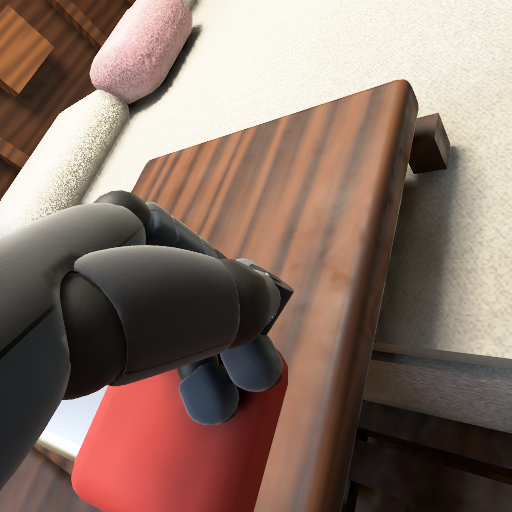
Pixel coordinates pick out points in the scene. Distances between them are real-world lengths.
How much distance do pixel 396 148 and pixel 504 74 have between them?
0.745 feet

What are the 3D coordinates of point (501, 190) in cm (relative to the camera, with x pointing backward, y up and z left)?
(-38.4, 6.5, -24.2)

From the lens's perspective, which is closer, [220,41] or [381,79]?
[381,79]

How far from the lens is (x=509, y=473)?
0.572 m

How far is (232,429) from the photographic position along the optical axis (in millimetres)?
132

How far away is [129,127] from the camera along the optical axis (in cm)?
118.4

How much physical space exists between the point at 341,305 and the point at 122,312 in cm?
23.6

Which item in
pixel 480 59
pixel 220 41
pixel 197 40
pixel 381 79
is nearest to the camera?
pixel 480 59

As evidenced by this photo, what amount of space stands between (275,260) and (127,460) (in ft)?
0.770

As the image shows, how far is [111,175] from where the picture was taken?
1067 mm

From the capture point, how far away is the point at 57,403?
61 millimetres

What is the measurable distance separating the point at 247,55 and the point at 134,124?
43.0 centimetres

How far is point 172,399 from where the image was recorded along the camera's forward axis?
0.142 m

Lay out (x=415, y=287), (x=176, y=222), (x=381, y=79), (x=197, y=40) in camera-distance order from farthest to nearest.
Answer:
(x=197, y=40)
(x=381, y=79)
(x=415, y=287)
(x=176, y=222)

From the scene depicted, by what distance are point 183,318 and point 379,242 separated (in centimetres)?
25.9

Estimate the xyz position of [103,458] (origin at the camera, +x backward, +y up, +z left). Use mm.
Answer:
(-140, -73, 55)

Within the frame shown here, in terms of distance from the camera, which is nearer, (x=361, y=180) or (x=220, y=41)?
(x=361, y=180)

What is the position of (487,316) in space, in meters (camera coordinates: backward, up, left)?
(-0.335, -0.052, -0.199)

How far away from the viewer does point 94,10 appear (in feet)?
5.316

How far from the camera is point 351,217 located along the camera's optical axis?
1.066ft

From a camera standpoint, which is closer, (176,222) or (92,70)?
(176,222)

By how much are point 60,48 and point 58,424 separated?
1739 millimetres

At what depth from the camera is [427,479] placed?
1.794ft
